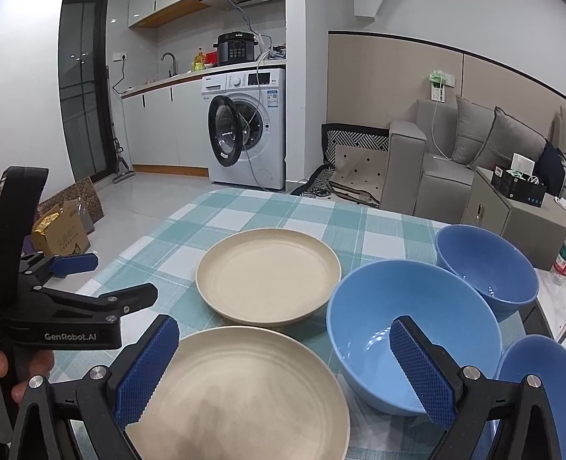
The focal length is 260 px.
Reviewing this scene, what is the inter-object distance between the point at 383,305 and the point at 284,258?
184 mm

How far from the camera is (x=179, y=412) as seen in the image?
18.5 cm

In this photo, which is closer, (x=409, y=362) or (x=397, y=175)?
(x=409, y=362)

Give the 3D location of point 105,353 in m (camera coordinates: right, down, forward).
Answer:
(-0.218, 0.147, 0.233)

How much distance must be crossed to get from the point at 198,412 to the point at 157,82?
7.881 feet

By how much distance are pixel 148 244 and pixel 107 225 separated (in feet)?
4.59

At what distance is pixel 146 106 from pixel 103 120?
49.8cm

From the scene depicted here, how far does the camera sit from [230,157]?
1.54m

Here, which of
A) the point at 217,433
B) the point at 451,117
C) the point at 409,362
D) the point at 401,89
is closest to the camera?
the point at 409,362

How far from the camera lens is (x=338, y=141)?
1960 millimetres

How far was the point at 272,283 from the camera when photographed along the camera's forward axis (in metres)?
0.35

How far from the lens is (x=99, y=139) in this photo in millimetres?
1975

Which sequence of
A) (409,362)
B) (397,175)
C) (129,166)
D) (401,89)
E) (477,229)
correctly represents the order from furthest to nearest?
(129,166), (401,89), (397,175), (477,229), (409,362)

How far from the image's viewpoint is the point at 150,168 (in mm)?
2338

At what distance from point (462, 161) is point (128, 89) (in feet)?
9.79

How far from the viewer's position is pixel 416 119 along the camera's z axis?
5.352 ft

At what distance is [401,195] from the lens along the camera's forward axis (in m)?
1.25

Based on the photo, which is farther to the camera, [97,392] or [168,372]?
[168,372]

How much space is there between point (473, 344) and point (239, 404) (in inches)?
9.08

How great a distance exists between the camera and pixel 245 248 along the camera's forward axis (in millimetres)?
409

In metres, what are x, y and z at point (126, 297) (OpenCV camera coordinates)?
(-0.110, 0.046, 0.153)

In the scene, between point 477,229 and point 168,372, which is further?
point 477,229

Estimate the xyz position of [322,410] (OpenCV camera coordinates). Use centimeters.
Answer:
(3.4, 15.7, 18.3)
